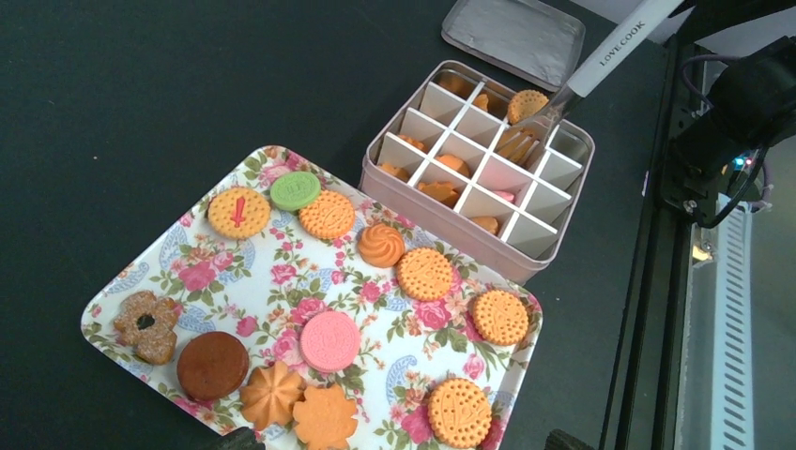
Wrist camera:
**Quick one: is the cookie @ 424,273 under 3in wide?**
Yep.

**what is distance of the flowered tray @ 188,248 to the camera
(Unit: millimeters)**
326mm.

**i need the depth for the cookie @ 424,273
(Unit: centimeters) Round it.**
35cm.

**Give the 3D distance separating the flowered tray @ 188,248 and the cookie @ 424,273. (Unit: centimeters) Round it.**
19cm.

